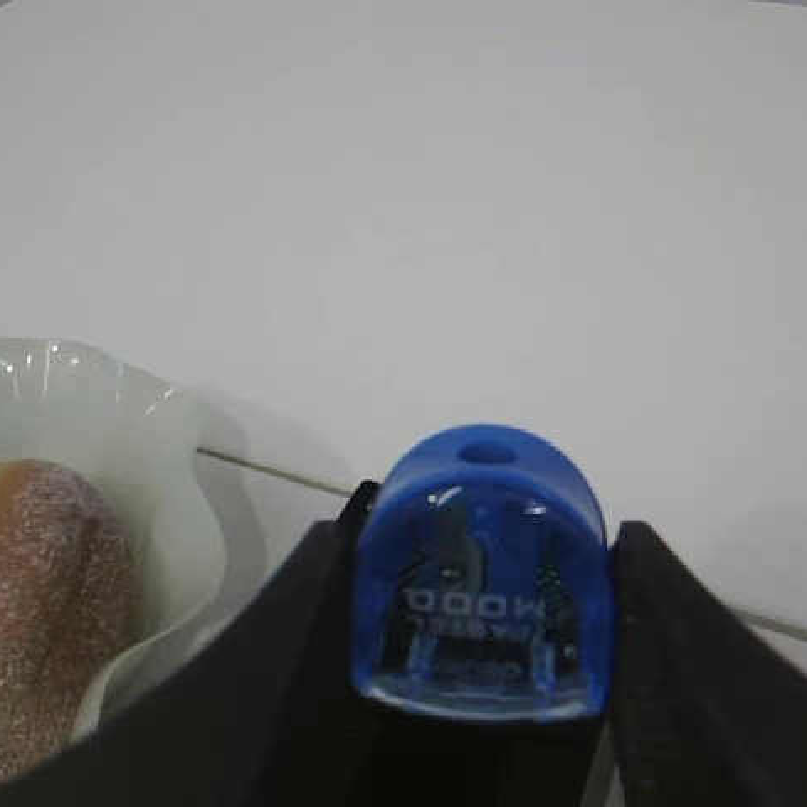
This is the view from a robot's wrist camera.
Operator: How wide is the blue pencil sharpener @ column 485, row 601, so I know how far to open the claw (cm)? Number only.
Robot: 3.2
